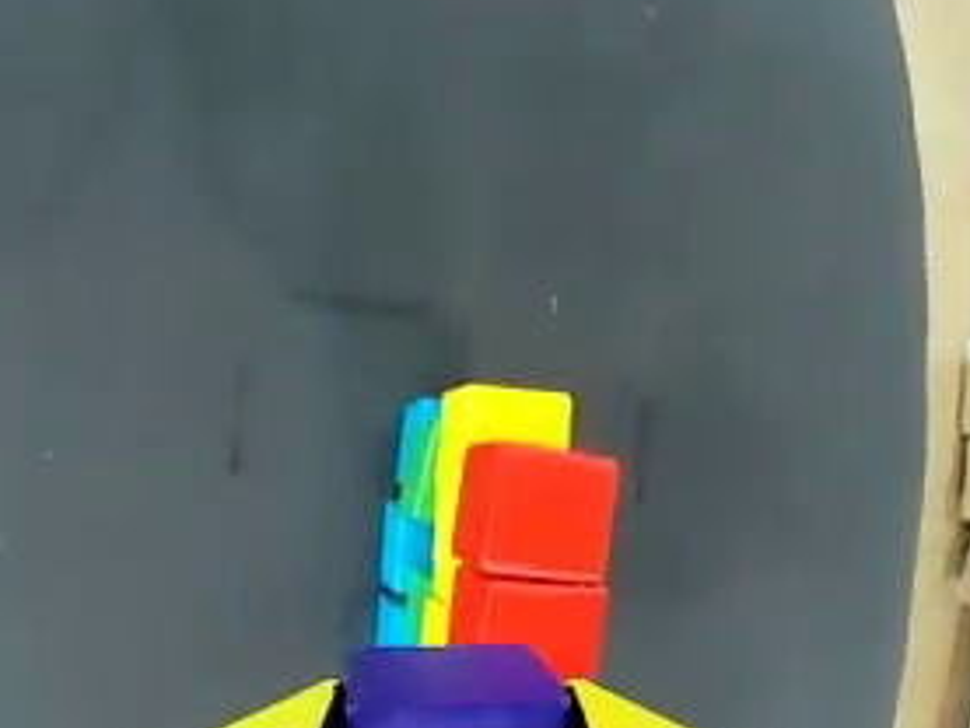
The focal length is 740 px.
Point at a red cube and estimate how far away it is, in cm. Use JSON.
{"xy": [534, 502], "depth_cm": 16.8}
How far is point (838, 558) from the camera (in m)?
0.337
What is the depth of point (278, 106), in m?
0.272
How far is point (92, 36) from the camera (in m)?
0.249
